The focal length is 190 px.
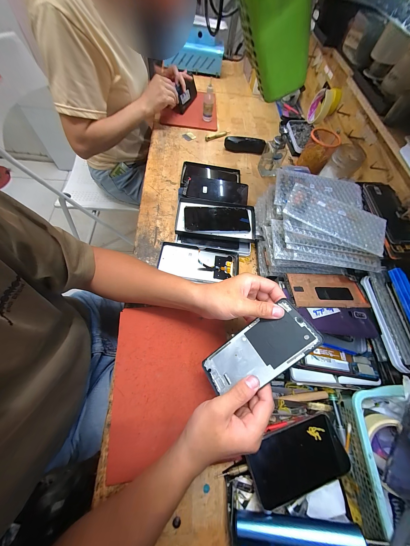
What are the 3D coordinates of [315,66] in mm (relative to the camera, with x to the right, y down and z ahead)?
(384, -721, 661)

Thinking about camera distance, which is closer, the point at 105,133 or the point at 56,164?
the point at 105,133

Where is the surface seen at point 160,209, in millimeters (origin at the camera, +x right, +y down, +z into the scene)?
(-113, -162, 485)

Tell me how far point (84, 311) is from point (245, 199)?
0.510 metres

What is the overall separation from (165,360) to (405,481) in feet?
1.295

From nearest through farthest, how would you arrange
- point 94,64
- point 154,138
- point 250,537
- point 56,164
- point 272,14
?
point 272,14 < point 250,537 < point 94,64 < point 154,138 < point 56,164

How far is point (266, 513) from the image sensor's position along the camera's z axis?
0.257 metres

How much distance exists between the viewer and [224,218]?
46.6 centimetres

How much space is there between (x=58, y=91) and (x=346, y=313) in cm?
76.8

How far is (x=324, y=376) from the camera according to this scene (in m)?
0.336

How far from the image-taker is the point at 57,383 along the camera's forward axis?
0.925 feet

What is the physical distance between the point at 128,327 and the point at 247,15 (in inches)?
17.85

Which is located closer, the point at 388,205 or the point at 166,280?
the point at 166,280

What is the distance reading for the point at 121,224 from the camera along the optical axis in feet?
3.993

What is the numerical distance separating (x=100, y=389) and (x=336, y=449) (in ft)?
1.453

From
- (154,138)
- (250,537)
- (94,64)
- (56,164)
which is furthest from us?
(56,164)

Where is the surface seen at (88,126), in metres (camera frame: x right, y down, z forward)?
(-0.299, -0.378, 0.486)

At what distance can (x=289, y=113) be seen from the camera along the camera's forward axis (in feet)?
2.429

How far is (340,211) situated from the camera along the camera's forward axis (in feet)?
1.105

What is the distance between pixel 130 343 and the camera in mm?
344

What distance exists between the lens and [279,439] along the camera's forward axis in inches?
11.56

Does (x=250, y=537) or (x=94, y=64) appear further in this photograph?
(x=94, y=64)

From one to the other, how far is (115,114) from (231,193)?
0.393 metres
